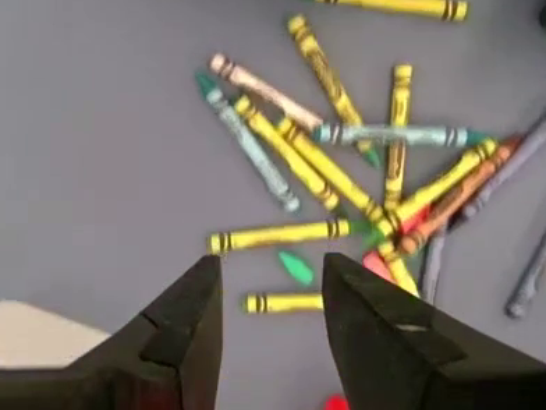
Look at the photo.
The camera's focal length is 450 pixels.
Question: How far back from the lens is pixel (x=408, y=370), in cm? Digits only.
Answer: 6.7

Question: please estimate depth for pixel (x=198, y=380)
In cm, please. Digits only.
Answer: 7.2

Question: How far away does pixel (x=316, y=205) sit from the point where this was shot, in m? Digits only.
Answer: 0.259

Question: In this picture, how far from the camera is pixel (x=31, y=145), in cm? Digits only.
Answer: 23.3

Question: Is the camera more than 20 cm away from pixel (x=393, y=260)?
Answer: Yes.

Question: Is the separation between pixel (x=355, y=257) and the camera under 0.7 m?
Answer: Yes.

